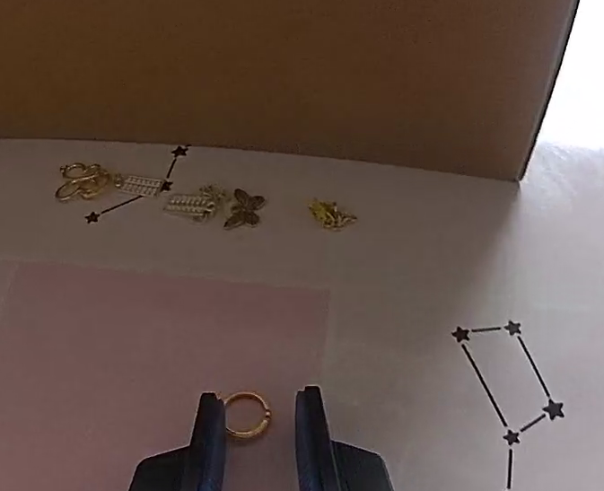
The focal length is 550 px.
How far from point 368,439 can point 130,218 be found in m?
0.089

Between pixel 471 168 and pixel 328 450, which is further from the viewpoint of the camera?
pixel 471 168

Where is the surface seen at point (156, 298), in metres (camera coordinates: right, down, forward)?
(-0.036, 0.013, 0.134)

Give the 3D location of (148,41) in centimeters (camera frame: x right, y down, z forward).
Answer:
(-4.4, -6.0, 14.9)

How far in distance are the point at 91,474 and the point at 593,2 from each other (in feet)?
1.012

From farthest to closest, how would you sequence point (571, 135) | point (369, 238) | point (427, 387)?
point (571, 135)
point (369, 238)
point (427, 387)

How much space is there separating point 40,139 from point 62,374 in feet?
0.341

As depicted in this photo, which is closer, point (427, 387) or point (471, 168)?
point (427, 387)

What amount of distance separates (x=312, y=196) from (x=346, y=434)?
73 mm

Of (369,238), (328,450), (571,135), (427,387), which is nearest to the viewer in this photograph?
(328,450)

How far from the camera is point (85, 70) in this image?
16.0 cm

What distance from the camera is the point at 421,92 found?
0.149 m

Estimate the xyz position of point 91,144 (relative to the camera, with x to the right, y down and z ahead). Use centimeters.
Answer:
(-7.3, -3.6, 18.1)

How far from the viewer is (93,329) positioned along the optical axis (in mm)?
127

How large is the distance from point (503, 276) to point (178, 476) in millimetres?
98

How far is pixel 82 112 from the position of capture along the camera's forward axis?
174mm

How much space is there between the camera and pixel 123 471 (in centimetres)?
10.4

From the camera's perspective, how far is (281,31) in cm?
14.2

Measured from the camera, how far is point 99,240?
14.4cm

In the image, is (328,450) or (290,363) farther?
(290,363)

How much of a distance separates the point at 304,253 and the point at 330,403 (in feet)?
0.137

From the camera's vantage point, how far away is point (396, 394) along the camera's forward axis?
11.6 centimetres

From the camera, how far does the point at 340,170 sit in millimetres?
167
